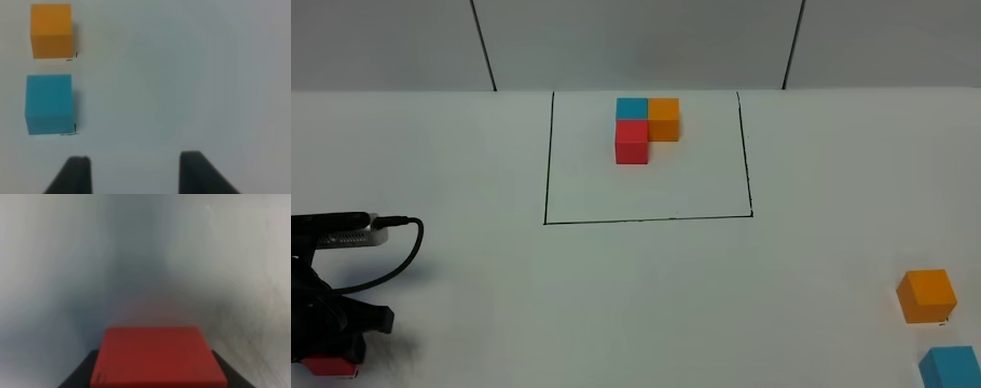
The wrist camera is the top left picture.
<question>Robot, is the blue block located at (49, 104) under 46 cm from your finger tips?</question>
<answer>Yes.</answer>
